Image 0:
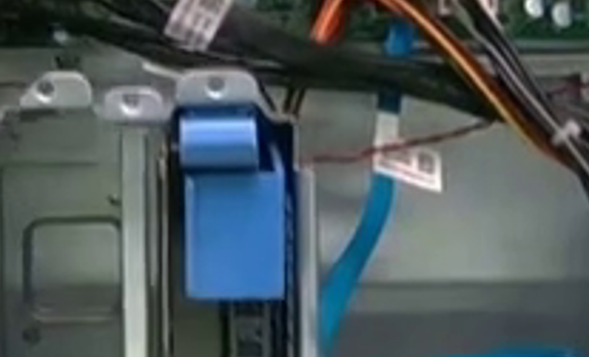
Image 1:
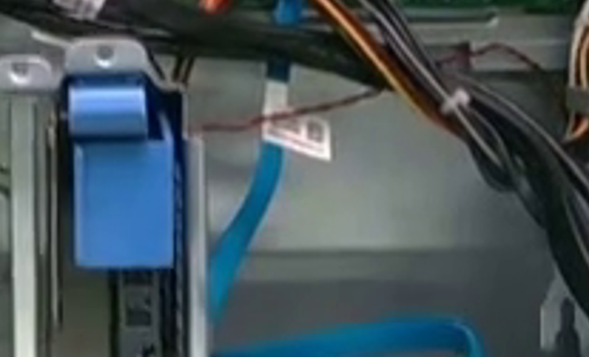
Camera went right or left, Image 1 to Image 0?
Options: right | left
left
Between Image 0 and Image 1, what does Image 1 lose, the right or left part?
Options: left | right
left
